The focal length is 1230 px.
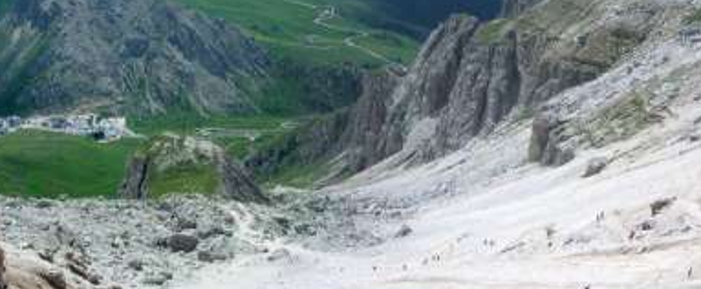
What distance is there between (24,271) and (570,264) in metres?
30.8

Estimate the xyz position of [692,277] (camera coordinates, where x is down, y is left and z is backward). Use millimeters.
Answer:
(6255, -16140, -58112)

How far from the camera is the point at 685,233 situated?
7127 cm

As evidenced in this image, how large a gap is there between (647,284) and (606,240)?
19464 millimetres

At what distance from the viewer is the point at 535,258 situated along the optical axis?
250 feet

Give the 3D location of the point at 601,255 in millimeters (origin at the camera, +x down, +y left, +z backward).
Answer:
(6473, -14662, -71973)

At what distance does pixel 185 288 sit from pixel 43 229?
10.9 m

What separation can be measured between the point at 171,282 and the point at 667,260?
29.9 metres

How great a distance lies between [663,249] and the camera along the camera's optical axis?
6888 cm

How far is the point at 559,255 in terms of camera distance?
75.0 metres

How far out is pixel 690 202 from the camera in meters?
78.7

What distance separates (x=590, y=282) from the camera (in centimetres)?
5956

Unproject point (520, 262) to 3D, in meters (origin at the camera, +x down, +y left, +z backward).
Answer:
(7.18, -10.35, -74.80)

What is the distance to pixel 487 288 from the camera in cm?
6141

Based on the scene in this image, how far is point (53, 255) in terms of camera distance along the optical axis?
62.3 meters

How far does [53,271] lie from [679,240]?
35.2 meters

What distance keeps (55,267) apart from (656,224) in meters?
38.1

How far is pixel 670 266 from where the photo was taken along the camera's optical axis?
6286 cm
